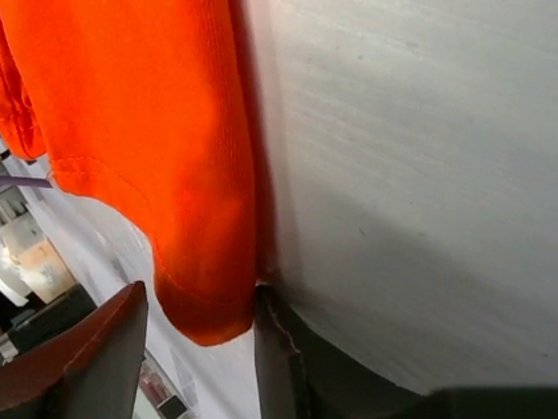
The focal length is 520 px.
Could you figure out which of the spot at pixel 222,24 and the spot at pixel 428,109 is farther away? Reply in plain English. Of the spot at pixel 222,24 and the spot at pixel 428,109, the camera is farther from the spot at pixel 222,24.
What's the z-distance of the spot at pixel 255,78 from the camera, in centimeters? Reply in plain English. The estimated depth of the spot at pixel 255,78 from the camera is 8.9 centimetres.
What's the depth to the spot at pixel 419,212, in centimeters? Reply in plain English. The z-distance from the camera to the spot at pixel 419,212 is 7.7 centimetres.
